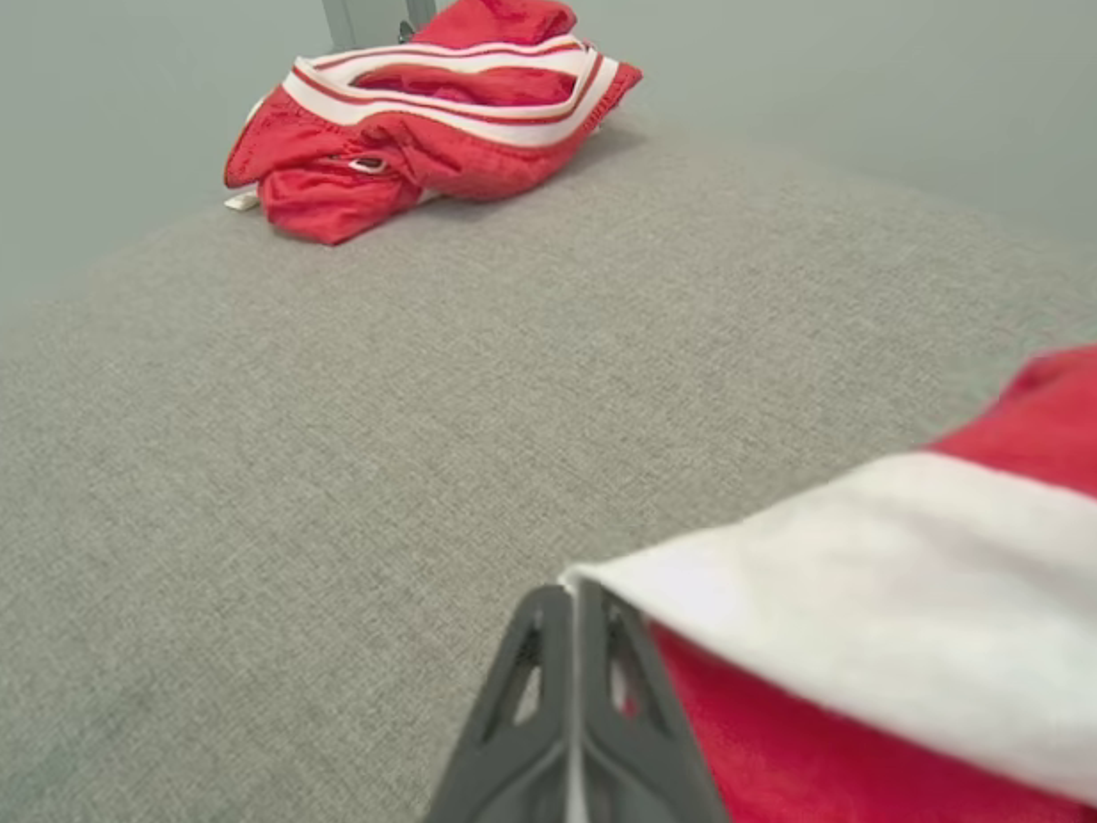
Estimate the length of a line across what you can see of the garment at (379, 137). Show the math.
Real span ≈ 17.6 cm
Edge pixels: (259, 186), (599, 49)
Span in pixels = √((599 − 259)² + (186 − 49)²) = 367 px
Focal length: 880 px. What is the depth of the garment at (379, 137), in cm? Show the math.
Distance = focal length × real span / span in pixels = 880 × 17.6 / 367 = 42.2 cm
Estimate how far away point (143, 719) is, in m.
0.232
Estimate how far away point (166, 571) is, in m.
0.267
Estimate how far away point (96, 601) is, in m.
0.263
